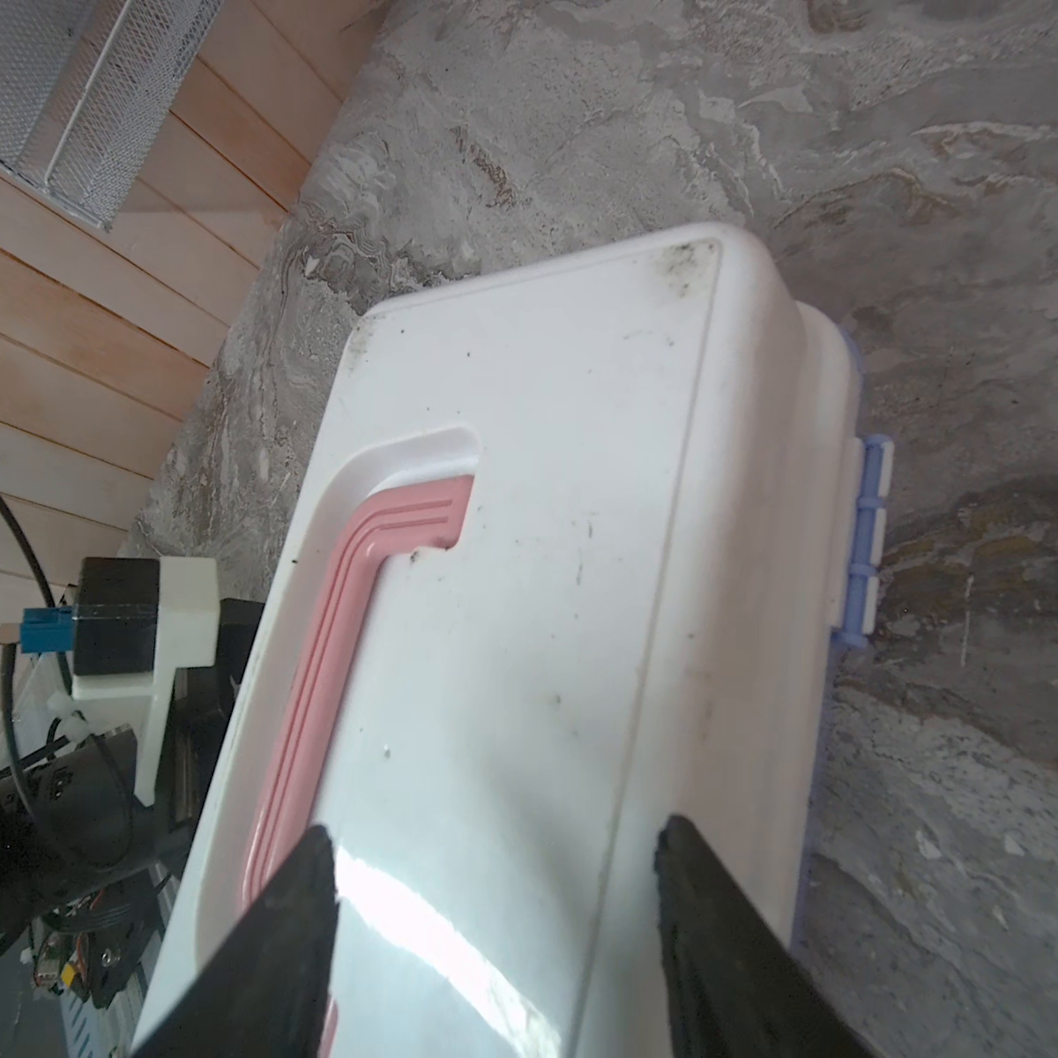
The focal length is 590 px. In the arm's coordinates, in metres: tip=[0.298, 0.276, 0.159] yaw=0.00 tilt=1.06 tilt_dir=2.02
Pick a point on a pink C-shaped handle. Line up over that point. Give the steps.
Pink C-shaped handle: pixel (415, 516)
Going straight down, the gripper lands at: (539, 850)
Offset right in the picture: about -0.037 m
Offset up in the picture: about 0.074 m
Picture right, in the arm's axes = (cos(yaw), sin(yaw)) = (cos(0.00), sin(0.00)) = (1.000, 0.000)
Picture up, in the arm's axes = (-sin(yaw), cos(yaw)) = (0.000, 1.000)
Move = offset right * picture right + offset up * picture up = -0.037 * (1.000, 0.000) + 0.074 * (0.000, 1.000) = (-0.037, 0.074) m
New position = tip + move = (0.298, 0.276) + (-0.037, 0.074) = (0.261, 0.350) m
Length of the move = sqrt((-0.037)^2 + 0.074^2) = 0.083 m
Lined up before moving (within 0.02 m)? 0.083 >= 0.02, so no
